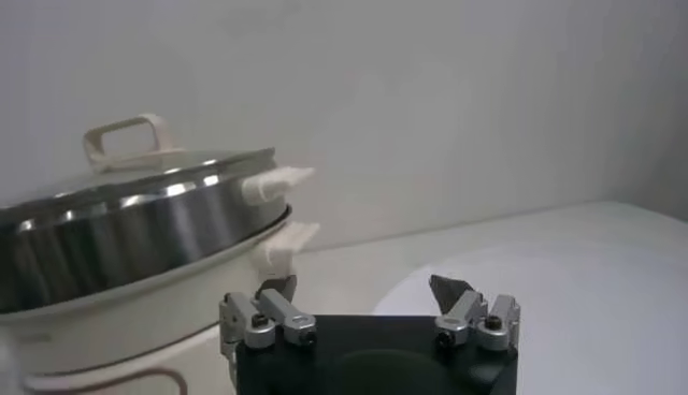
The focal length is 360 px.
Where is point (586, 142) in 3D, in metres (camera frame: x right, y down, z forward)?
(0.423, -0.106, 0.628)

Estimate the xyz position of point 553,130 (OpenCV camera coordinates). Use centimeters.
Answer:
(36.4, -12.7, 62.9)

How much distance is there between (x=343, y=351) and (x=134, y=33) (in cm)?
78.6

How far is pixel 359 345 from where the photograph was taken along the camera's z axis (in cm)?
14.2

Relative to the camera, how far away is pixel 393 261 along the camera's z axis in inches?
22.77

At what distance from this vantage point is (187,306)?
27.4cm

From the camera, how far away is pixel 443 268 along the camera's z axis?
1.642 feet

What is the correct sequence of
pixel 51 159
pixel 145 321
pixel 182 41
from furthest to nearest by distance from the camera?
pixel 51 159 > pixel 182 41 > pixel 145 321

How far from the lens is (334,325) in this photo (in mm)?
157

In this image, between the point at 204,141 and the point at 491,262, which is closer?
the point at 491,262

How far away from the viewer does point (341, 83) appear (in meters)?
0.656

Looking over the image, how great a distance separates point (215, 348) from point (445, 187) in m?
0.504

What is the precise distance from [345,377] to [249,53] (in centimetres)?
66.7

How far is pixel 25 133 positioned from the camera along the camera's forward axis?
759mm

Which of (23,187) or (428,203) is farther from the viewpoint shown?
(23,187)

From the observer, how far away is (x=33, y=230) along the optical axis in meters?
0.238

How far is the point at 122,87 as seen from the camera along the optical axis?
2.331ft

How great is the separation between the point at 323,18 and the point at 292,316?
0.614m

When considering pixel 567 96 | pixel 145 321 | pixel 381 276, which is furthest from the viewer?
pixel 567 96

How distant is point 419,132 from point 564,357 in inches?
17.82

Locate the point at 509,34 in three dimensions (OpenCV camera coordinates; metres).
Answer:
(0.274, -0.284, 0.602)

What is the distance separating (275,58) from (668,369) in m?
0.669
